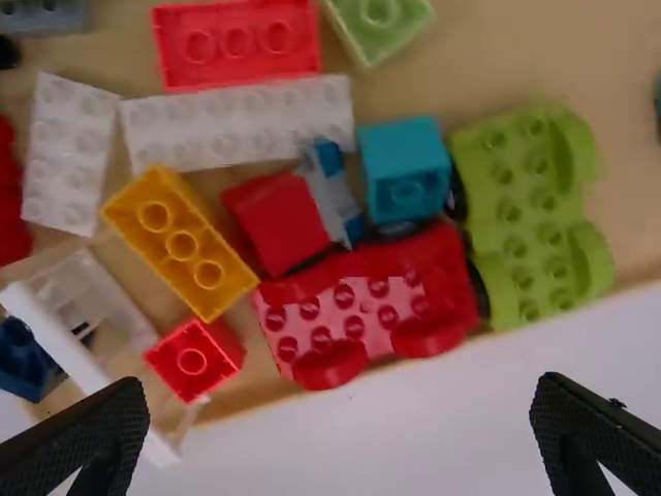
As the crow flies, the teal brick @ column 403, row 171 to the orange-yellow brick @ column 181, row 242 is 10 cm.
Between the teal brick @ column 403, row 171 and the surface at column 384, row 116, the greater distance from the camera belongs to the surface at column 384, row 116.
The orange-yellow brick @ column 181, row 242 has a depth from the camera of 17 cm.
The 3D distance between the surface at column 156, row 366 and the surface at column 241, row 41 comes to 15 cm.
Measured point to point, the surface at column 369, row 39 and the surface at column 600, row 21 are 11 cm apart.
